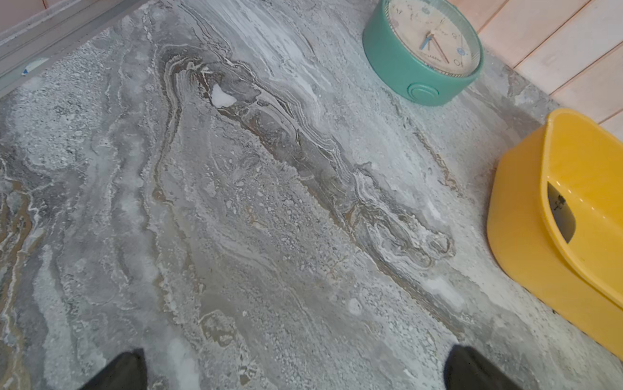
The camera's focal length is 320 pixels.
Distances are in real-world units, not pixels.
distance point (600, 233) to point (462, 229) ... 18 centimeters
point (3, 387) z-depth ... 15 centimeters
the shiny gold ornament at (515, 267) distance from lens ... not in this picture
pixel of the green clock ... (423, 44)
